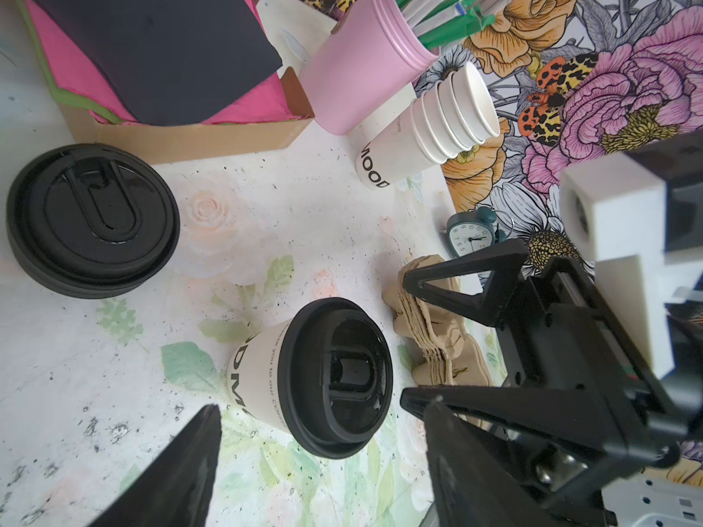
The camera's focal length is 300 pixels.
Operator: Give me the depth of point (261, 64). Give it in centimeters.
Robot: Approximately 28.2 centimeters.
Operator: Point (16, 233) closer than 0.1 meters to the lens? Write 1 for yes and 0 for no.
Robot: 0
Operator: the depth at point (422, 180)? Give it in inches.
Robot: About 23.3 inches from the camera.
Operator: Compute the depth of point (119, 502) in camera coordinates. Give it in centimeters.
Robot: Estimated at 5.8 centimeters.
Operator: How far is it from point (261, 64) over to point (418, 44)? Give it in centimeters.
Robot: I get 16.9 centimeters.
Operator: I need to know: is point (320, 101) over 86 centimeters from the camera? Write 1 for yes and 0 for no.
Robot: 0
